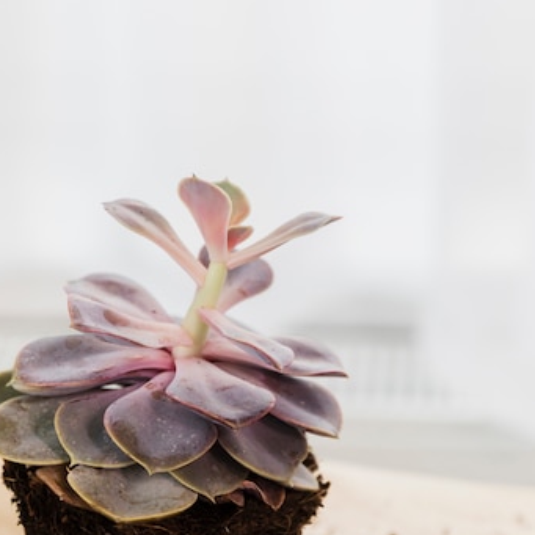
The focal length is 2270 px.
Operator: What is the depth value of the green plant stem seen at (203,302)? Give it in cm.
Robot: Roughly 72.8 cm from the viewpoint.
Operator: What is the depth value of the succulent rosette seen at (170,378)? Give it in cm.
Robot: Roughly 72.4 cm from the viewpoint.
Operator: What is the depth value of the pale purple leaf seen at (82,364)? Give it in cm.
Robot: Roughly 72.6 cm from the viewpoint.
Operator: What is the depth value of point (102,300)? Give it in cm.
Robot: Roughly 74.7 cm from the viewpoint.
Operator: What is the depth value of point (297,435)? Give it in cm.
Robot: Roughly 72.7 cm from the viewpoint.
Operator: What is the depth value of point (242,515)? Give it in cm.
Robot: Roughly 70.9 cm from the viewpoint.
